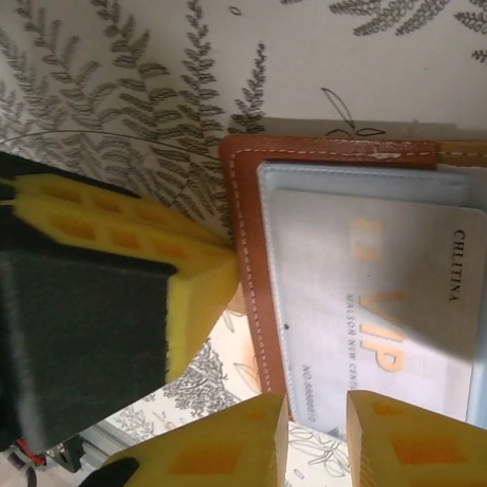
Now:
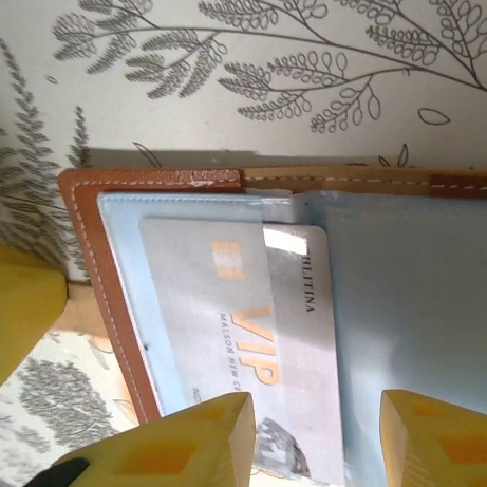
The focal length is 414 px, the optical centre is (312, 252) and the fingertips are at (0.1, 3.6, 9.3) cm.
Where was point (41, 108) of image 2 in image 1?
[215, 44]
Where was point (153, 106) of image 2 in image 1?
[358, 44]
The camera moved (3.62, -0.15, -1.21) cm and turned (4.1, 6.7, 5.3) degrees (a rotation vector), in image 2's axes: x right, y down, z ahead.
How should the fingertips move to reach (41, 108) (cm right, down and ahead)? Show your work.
Same point in image 1: (215, 44)
Lens distortion: small
With the camera's turn undone = (215, 44) rotated by (-4.1, -6.7, -5.3) degrees = (149, 85)
Disparity in x = 149 − 41 = 108 px
Pixels from centre = 149 − 312 = -163 px
Depth = (focal length × move right − pixels from centre × move ahead) / disparity = (414 × 3.62 − (-163) × (-1.21)) / 108 = (1498.68 − 197.23) / 108 = 1301.45 / 108 = 12.1 cm
Right of the camera = (x − centre x) × depth / focal length = (41 − 312) × 12.1 / 414 = -7.9 cm
Down from the camera = (y − centre y) × depth / focal length = (108 − 252) × 12.1 / 414 = -4.2 cm
Offset = (right, down, depth) − fingertips = (-7.9, -4.2, 12.1) − (0.1, 3.6, 9.3) = (-8.0, -7.8, 2.8) cm
Between the fingers? no
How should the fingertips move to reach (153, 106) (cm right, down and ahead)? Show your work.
Same point in image 1: (358, 44)
Lens distortion: small
With the camera's turn undone = (358, 44) rotated by (-4.1, -6.7, -5.3) degrees = (291, 79)
Disparity in x = 291 − 153 = 138 px
Pixels from centre = 291 − 312 = -21 px
Depth = (focal length × move right − pixels from centre × move ahead) / disparity = (414 × 3.62 − (-21) × (-1.21)) / 138 = (1498.68 − 25.41) / 138 = 1473.27 / 138 = 10.7 cm
Right of the camera = (x − centre x) × depth / focal length = (153 − 312) × 10.7 / 414 = -4.1 cm
Down from the camera = (y − centre y) × depth / focal length = (106 − 252) × 10.7 / 414 = -3.8 cm
Offset = (right, down, depth) − fingertips = (-4.1, -3.8, 10.7) − (0.1, 3.6, 9.3) = (-4.2, -7.4, 1.4) cm
Between the fingers? no
